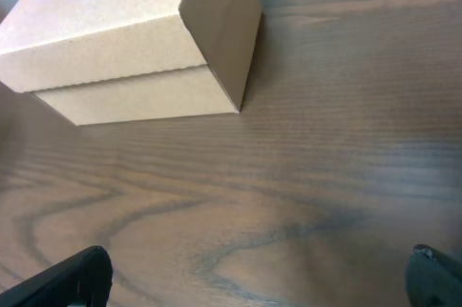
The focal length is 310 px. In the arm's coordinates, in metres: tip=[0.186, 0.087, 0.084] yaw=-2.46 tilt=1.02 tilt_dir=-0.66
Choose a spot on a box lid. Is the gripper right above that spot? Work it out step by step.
Box lid: pixel (79, 34)
Spot straight below the gripper: (313, 304)
Gap right in the image ≈ -0.117 m
Gap up in the image ≈ 0.152 m
Image right, in the arm's axes = (cos(yaw), sin(yaw)) = (cos(-2.46), sin(-2.46)) = (-0.777, -0.630)
Image up, in the arm's axes = (-sin(yaw), cos(yaw)) = (0.630, -0.777)
Move = gap right × image right + gap up × image up = -0.117 × (-0.777, -0.630) + 0.152 × (0.630, -0.777) = (0.187, -0.044) m
New position = tip + move = (0.186, 0.087) + (0.187, -0.044) = (0.373, 0.043) m
Length of the move = √(0.187² + (-0.044)²) = 0.192 m
Lined up (within 0.02 m)? 0.192 ≥ 0.02, so no
